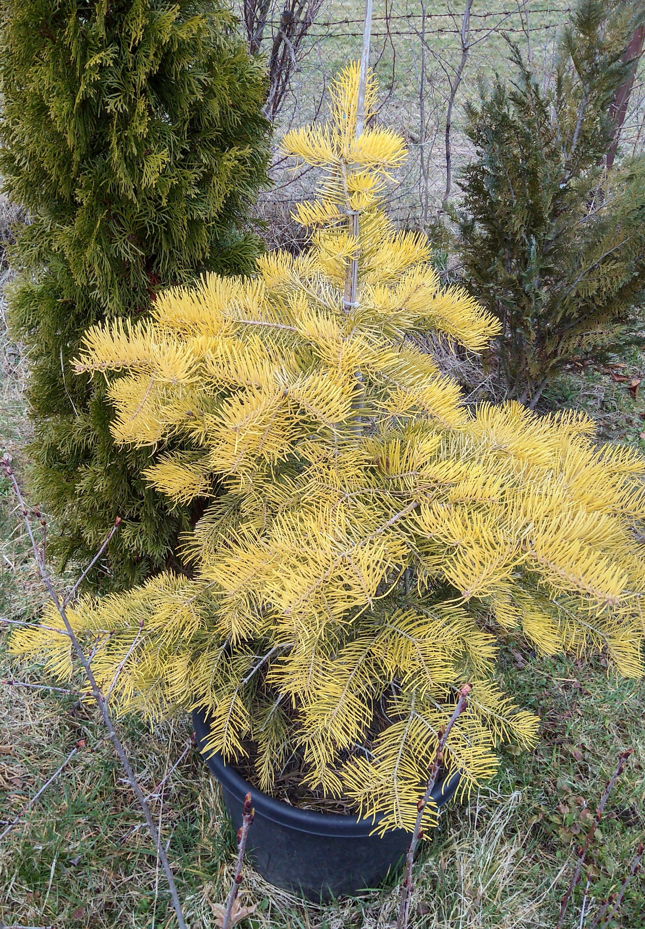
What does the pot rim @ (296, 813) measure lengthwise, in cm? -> 32.0
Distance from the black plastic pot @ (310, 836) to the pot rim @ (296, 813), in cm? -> 6.2
